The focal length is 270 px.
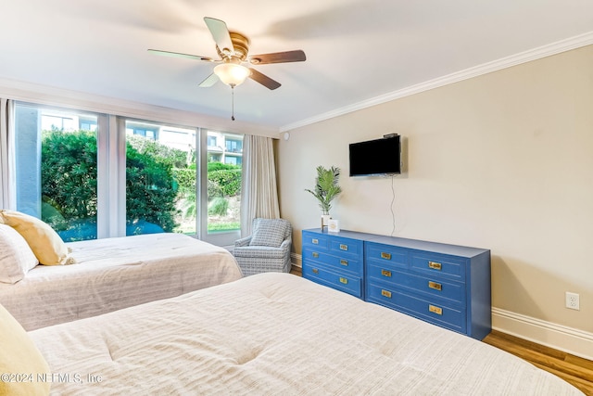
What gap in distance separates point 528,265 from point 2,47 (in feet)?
15.5

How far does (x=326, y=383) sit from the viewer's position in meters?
0.77

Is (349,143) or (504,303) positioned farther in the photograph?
(349,143)

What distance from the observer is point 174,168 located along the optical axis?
3979 millimetres

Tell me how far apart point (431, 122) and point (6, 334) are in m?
3.31

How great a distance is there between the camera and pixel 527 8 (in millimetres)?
1726

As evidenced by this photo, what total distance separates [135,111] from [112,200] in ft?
3.90

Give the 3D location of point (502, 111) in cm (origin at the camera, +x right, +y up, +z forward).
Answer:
(186, 78, 243)

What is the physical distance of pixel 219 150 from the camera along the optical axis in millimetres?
4391

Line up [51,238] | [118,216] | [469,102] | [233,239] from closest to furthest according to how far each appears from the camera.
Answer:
[51,238] → [469,102] → [118,216] → [233,239]

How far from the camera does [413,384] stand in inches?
29.9

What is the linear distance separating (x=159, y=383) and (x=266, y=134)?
4.28m

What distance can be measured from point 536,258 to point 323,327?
7.40 feet

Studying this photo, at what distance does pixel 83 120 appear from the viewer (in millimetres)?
3322

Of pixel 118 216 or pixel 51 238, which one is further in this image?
pixel 118 216

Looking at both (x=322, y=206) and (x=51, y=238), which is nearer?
(x=51, y=238)

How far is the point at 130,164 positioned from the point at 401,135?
3.51 m

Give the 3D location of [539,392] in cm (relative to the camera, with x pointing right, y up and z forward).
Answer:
(65, -52, 72)

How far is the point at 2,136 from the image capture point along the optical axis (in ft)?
9.16

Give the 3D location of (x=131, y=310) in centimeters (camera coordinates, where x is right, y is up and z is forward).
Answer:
(-78, -53, 127)

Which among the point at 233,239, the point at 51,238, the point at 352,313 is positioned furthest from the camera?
the point at 233,239

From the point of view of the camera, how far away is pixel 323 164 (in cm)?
408

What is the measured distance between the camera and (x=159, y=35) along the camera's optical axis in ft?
6.62
